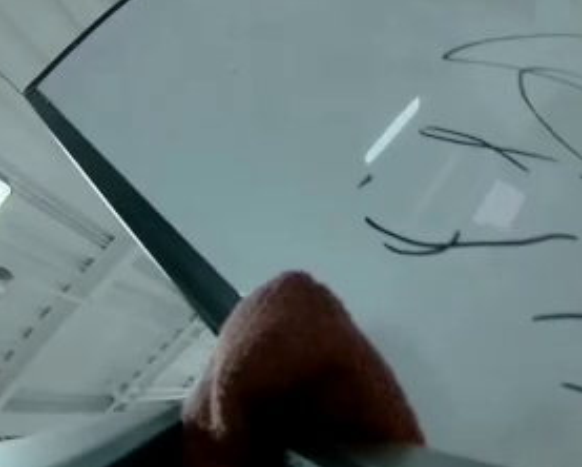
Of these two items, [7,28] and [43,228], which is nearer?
[7,28]

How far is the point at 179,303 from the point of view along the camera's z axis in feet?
9.855

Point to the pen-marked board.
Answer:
(553, 131)

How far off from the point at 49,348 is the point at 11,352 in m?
0.358

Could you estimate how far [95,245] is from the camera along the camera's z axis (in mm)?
1840

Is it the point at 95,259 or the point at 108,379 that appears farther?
the point at 108,379

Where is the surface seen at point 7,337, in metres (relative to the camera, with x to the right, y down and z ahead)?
(-1.934, 0.738, 1.575)

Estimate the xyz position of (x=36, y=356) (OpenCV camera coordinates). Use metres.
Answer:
(-1.732, 0.876, 1.658)

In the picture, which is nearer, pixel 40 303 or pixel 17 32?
pixel 17 32

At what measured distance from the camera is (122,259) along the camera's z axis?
1.857 m

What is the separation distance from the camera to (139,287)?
239.6 centimetres

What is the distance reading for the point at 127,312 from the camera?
2.443m

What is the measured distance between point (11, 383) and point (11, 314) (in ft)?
1.958

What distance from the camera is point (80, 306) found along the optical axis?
5.772 feet

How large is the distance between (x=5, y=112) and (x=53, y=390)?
98.41 inches

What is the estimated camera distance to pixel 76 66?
0.993 ft

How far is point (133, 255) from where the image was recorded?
1.904 metres

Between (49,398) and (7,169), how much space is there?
2284mm

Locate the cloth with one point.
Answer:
[269, 404]
